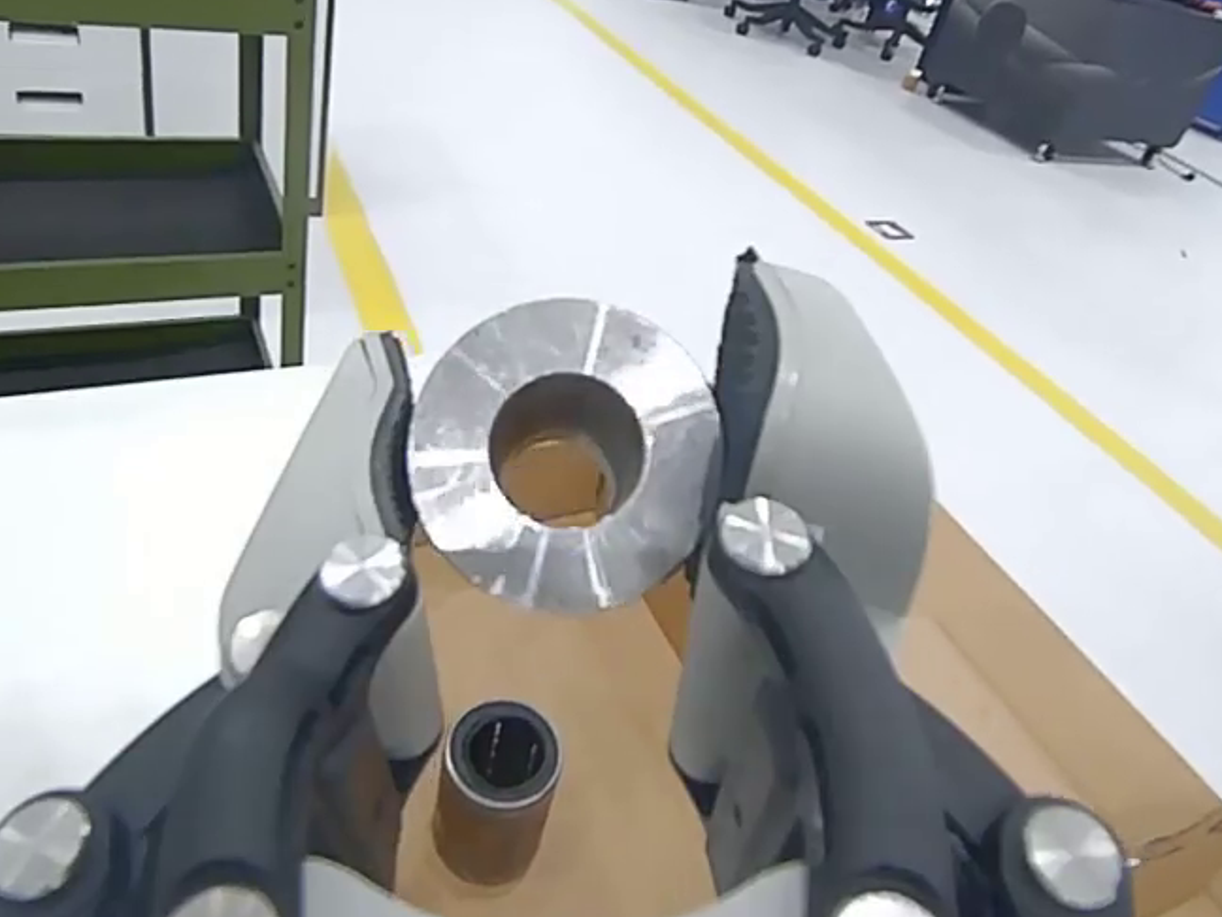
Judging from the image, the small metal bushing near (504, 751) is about 8.2 cm long.
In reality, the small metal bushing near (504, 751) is 4.6 cm wide.
